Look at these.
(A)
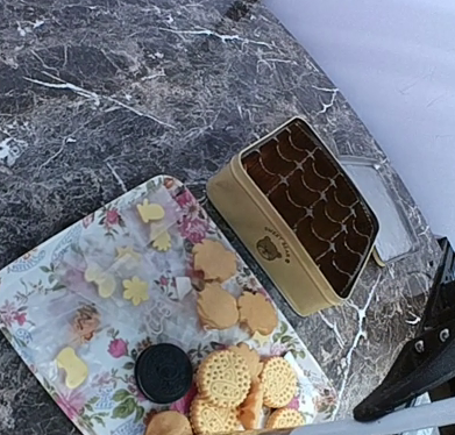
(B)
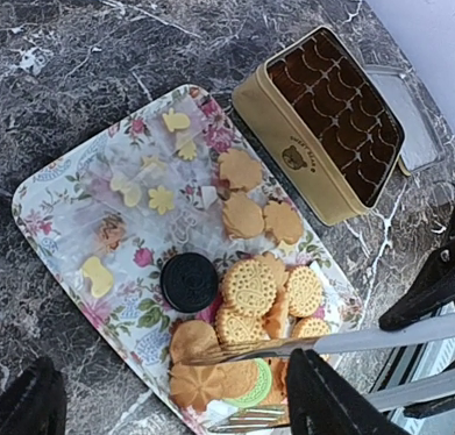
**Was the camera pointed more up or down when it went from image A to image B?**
down

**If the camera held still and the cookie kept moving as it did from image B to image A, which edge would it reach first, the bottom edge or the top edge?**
the bottom edge

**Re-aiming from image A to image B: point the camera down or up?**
down

